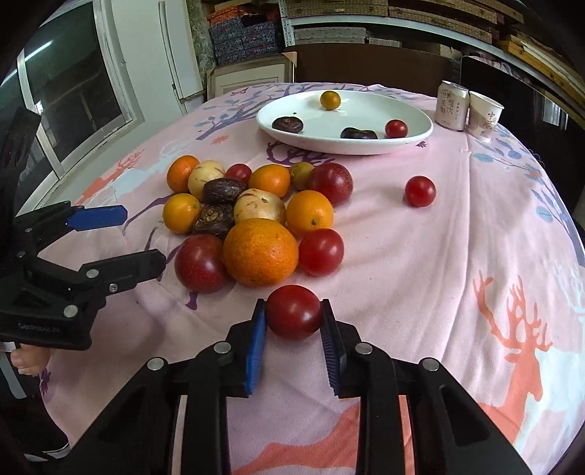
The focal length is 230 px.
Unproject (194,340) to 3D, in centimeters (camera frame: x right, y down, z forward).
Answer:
(-6.5, 5.9, 12.8)

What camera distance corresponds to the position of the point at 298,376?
0.109 metres

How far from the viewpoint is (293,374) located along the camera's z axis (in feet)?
0.360

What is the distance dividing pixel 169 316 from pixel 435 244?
0.684 feet

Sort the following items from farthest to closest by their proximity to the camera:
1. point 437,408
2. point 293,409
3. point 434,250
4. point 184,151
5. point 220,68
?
point 220,68
point 184,151
point 434,250
point 293,409
point 437,408

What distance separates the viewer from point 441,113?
0.290 meters

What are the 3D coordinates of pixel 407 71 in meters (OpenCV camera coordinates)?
(0.541, -0.854, 0.721)

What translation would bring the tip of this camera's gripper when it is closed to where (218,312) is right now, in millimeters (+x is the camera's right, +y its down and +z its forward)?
(-52, 6, 13)

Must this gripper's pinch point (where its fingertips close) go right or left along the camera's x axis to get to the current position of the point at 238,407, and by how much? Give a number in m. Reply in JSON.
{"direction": "left", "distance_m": 0.032}

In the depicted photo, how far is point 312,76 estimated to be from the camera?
3.133 feet

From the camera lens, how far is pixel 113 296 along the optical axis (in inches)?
6.14

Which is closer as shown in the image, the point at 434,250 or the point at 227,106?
the point at 434,250

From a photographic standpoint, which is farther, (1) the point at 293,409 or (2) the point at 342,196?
(2) the point at 342,196

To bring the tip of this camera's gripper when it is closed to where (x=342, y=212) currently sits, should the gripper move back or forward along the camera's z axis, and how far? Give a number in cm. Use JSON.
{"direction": "forward", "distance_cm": 5.6}

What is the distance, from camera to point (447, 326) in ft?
0.368

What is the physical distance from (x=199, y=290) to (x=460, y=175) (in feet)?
0.962

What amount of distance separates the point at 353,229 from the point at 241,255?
93mm

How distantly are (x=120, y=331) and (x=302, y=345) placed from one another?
148 millimetres

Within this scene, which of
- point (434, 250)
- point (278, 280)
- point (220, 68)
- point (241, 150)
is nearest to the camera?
point (278, 280)

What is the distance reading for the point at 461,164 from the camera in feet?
0.719

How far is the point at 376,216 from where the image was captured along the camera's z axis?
0.180m

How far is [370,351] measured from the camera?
0.236ft

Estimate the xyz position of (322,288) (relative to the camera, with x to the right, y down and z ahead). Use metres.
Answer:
(0.018, 0.026, 0.145)

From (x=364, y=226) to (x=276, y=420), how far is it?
0.150m

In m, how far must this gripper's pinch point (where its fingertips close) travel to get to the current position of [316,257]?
0.035

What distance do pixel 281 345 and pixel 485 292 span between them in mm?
149

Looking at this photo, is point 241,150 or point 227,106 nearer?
point 241,150
